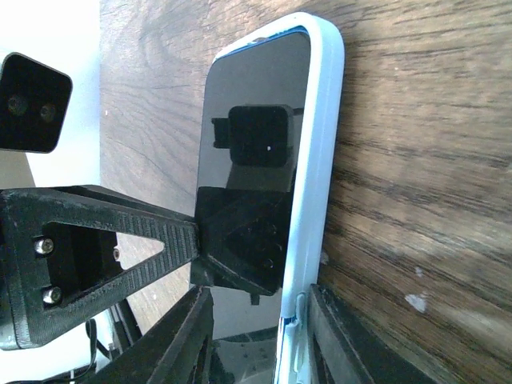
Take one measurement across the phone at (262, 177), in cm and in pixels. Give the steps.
True size ≈ 10.8 cm
Edge pixels: (243, 333), (282, 18)
Size in pixels = √((282 - 243)² + (333 - 18)²) = 317 px
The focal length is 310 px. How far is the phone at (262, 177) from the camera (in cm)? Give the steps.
Depth = focal length · true size / size in pixels = 310 · 10.8 / 317 = 10.6 cm
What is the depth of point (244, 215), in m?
0.115
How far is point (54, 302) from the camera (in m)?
0.129
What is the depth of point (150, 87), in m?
0.251
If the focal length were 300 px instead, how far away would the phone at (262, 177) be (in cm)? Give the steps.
Depth = focal length · true size / size in pixels = 300 · 10.8 / 317 = 10.2 cm
